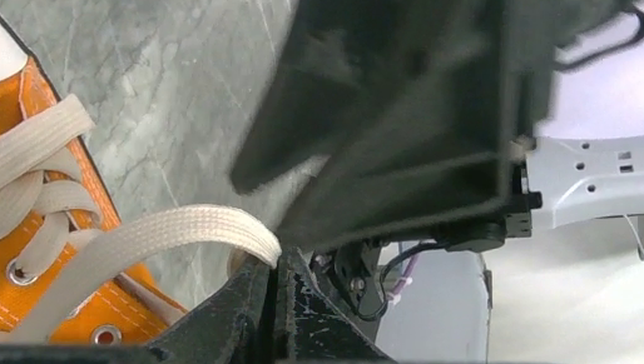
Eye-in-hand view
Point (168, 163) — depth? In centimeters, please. About 28.6 cm.
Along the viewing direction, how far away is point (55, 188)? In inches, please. I'd estimate 6.6 in.
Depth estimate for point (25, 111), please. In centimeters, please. Close to 16.7 cm.
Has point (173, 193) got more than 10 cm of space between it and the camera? yes
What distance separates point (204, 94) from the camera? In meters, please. Looks like 0.322 m.
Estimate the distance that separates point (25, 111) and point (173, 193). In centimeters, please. It comes to 12.5 cm.
